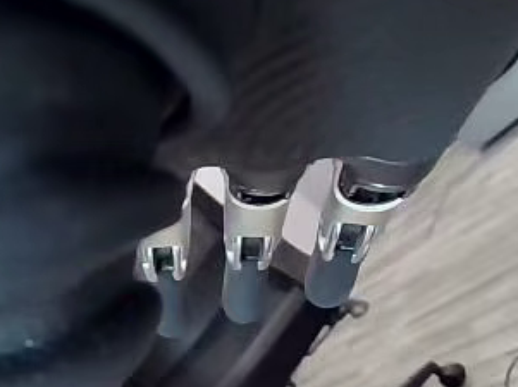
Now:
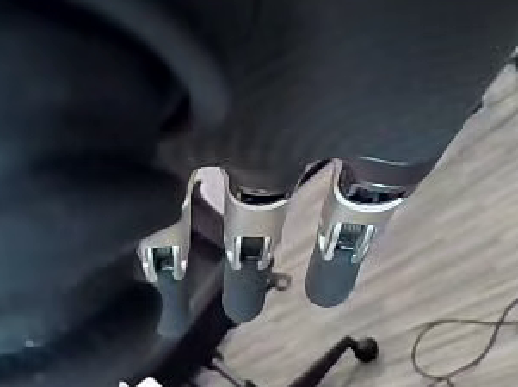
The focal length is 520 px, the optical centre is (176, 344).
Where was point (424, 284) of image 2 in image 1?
[515, 305]
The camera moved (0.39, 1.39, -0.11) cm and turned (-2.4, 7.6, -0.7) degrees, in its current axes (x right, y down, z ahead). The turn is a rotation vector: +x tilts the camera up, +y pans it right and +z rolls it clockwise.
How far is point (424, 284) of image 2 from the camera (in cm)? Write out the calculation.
Same point in image 1: (515, 305)
Lens distortion: small
Corrected for the turn = (515, 305) rotated by (2.4, -7.6, 0.7) degrees = (426, 290)
Shift in y = 290 - 284 = 6 px, too small to triangulate
Depth: about 128.4 cm
